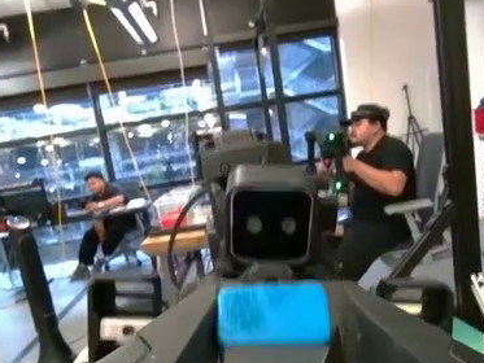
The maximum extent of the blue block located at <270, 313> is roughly 2.4 centimeters.
